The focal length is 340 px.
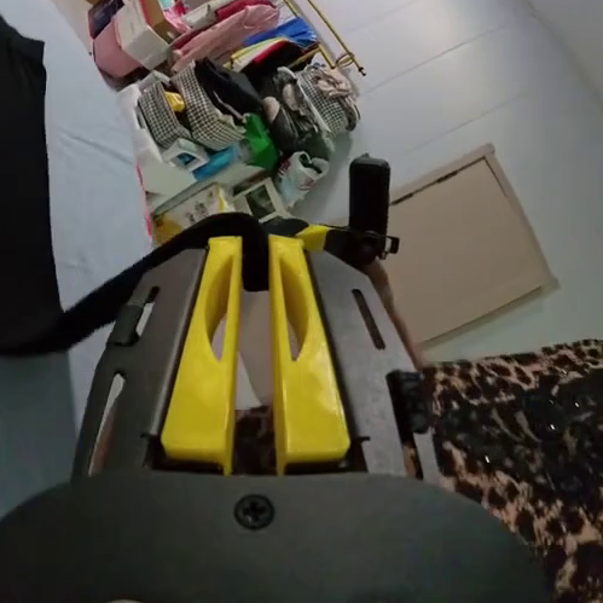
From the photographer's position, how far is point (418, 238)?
2143mm

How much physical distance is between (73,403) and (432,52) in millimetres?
2751

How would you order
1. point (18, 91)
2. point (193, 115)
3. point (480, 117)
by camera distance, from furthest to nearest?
point (480, 117) → point (193, 115) → point (18, 91)

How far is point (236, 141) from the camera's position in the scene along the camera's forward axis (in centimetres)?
173.3

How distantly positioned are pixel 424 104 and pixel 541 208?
105.8 cm

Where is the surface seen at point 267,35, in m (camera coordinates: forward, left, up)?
(1.781, 0.170, 1.723)

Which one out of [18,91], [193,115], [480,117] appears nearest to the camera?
[18,91]

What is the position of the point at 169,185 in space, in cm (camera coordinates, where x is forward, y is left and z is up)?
(169.1, 71.5, 62.5)

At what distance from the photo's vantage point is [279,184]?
77.24 inches

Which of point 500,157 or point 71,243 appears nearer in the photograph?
point 71,243

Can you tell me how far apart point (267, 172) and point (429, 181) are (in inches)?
42.01

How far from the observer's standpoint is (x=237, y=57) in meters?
1.63

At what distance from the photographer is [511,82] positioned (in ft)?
6.06

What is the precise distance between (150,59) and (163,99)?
1026 millimetres

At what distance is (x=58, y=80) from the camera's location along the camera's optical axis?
486mm

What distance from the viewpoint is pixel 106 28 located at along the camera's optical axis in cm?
172.5

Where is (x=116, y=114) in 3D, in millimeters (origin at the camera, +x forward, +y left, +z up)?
(662, 445, 449)

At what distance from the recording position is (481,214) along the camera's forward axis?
203.0cm

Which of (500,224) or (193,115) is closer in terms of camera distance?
(193,115)

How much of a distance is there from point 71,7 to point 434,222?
3.33 metres

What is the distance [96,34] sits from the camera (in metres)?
1.82

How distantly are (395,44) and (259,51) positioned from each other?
1103 mm

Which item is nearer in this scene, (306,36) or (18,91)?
(18,91)
